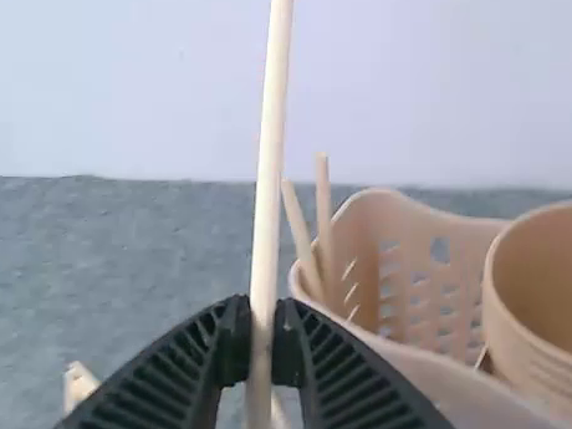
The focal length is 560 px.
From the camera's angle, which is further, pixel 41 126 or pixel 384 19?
pixel 41 126

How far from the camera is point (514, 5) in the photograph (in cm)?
40.4

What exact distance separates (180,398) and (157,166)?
1.665 feet

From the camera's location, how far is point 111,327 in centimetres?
43.3

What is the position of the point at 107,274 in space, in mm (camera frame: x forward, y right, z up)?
(476, -150, -50)

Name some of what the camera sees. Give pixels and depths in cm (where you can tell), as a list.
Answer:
- pale wall (515, 27): 41.6 cm
- beige basket (414, 276)

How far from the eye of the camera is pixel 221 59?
0.483 metres

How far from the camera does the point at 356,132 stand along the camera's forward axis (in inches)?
20.15

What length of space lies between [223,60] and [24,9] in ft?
0.591

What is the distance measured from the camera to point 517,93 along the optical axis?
0.455m

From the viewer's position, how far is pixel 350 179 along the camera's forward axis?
0.552 metres

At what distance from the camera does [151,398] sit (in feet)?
0.316

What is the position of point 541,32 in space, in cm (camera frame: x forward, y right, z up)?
(41.5, 18.9, 13.4)

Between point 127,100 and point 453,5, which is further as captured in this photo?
point 127,100

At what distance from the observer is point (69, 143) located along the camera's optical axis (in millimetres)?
588

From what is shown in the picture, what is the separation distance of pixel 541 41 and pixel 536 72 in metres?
0.027

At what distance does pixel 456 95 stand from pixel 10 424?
0.412 metres
